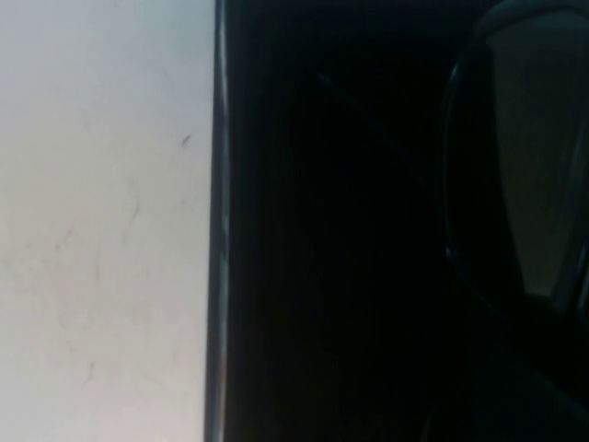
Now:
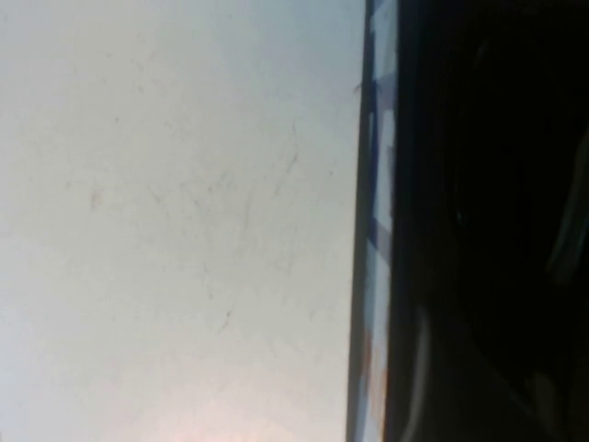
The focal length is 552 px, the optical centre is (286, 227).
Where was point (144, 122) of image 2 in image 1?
out of view
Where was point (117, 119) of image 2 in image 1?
out of view
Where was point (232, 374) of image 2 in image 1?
[101, 424]
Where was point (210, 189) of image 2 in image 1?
[57, 246]
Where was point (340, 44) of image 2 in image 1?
[166, 101]
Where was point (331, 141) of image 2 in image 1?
[170, 188]
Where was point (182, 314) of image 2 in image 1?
[43, 372]
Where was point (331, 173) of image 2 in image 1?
[174, 217]
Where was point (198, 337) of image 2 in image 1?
[62, 393]
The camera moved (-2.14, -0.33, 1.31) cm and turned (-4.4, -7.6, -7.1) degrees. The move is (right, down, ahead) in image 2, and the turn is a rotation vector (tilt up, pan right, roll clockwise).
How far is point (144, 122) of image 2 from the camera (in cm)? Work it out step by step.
Same point in image 1: out of view, so can't triangulate
Depth by eye: about 14.4 cm
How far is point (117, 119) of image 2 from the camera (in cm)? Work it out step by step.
Same point in image 1: out of view, so can't triangulate
Depth by eye: about 14.3 cm
